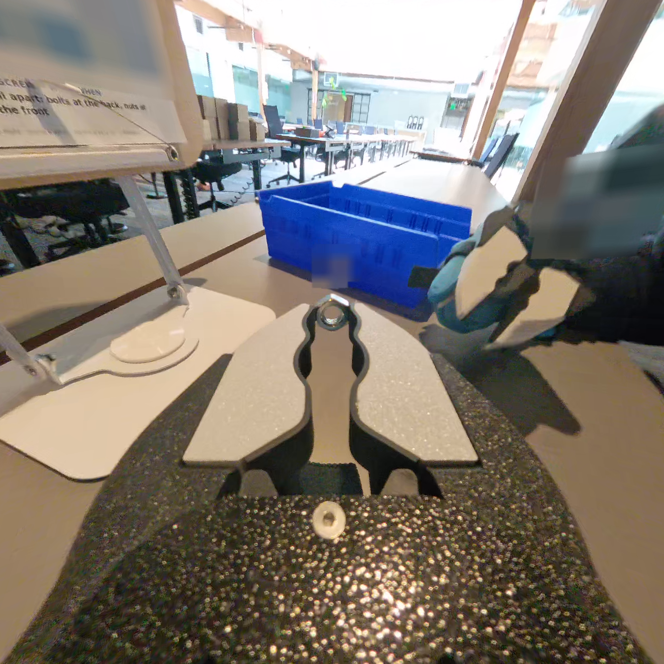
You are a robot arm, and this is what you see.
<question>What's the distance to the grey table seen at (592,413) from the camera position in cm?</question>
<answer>25.9 centimetres</answer>
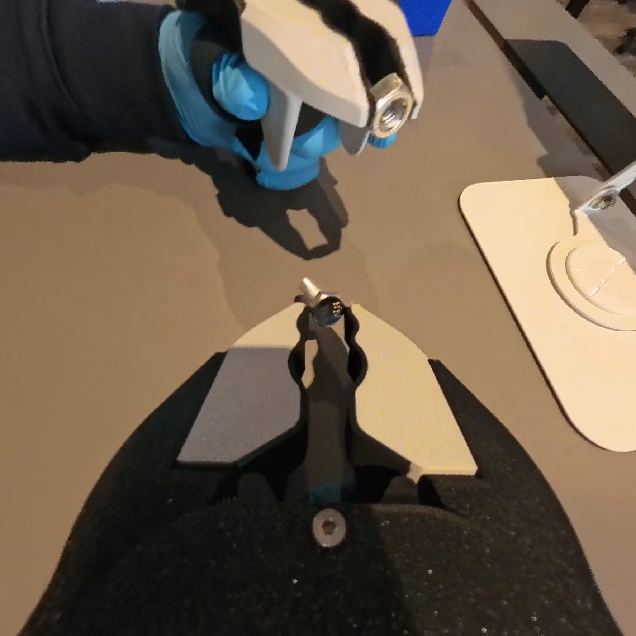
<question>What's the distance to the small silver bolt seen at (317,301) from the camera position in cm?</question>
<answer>14.7 centimetres</answer>
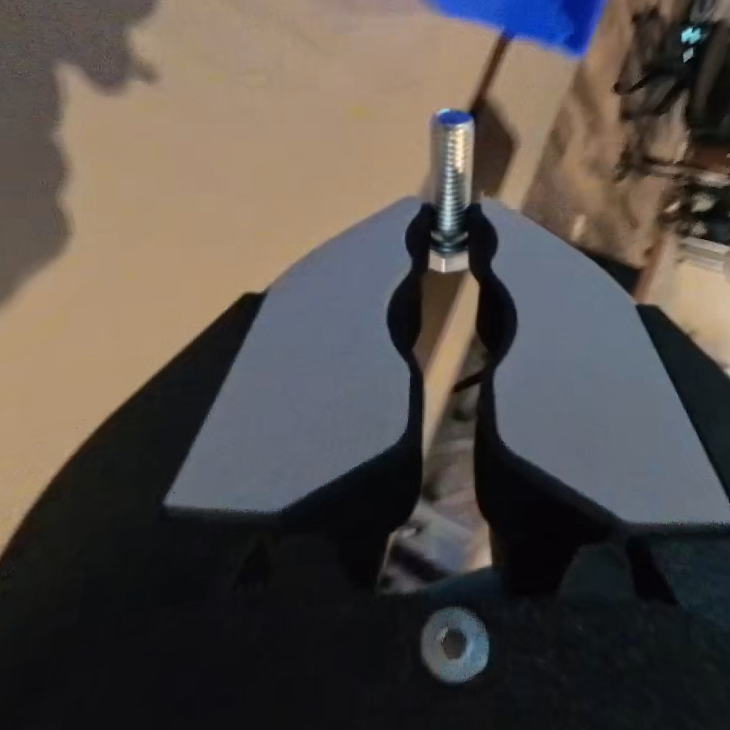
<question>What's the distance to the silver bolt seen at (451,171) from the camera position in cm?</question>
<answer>11.6 centimetres</answer>
